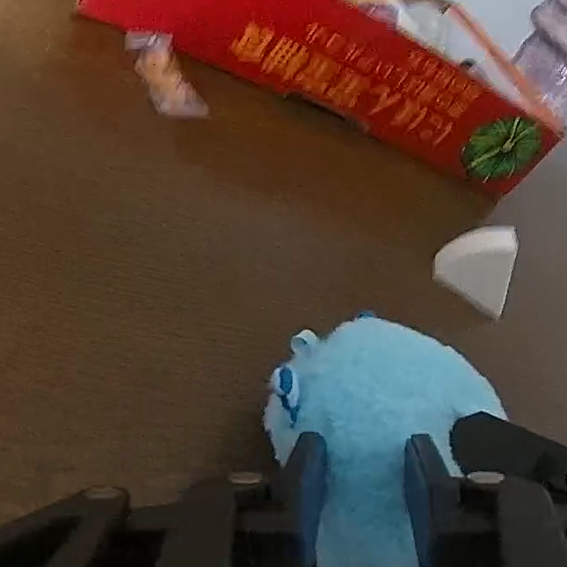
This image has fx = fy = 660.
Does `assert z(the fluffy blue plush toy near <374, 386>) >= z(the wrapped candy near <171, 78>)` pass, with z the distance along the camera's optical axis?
no
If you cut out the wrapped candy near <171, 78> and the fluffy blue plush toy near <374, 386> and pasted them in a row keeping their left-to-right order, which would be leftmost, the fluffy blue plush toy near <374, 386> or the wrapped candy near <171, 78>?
the wrapped candy
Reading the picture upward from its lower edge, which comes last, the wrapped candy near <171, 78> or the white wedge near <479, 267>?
the wrapped candy
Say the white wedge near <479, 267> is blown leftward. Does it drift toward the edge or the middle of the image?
the middle
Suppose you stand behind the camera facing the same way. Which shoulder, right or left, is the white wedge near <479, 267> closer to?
right
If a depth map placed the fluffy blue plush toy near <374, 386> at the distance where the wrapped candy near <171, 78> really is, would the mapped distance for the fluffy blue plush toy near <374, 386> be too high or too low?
too high
